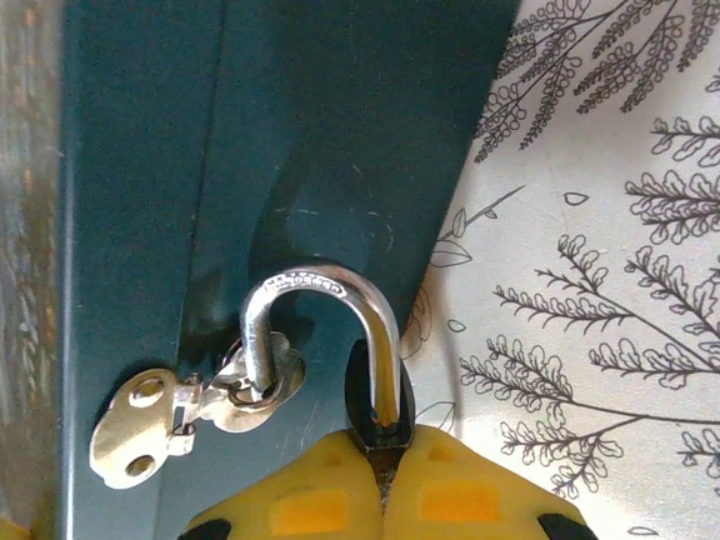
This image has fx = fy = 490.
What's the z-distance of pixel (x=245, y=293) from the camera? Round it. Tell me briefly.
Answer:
The picture puts pixel (x=245, y=293) at a depth of 0.08 m.
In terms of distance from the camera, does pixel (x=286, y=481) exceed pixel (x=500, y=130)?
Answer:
No
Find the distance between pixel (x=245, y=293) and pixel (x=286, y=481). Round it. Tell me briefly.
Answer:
Straight-line distance, pixel (x=245, y=293) to pixel (x=286, y=481): 0.03 m.
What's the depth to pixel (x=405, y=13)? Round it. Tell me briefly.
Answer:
The z-distance from the camera to pixel (x=405, y=13) is 0.07 m.
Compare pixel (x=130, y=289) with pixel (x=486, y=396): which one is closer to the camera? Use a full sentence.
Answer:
Of pixel (x=130, y=289) and pixel (x=486, y=396), the shallower in depth is pixel (x=130, y=289).
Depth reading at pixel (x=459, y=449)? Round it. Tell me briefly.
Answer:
Pixel (x=459, y=449) lies at roughly 0.08 m from the camera.
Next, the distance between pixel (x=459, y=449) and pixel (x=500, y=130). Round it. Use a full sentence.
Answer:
Measured point to point, pixel (x=459, y=449) and pixel (x=500, y=130) are 0.06 m apart.
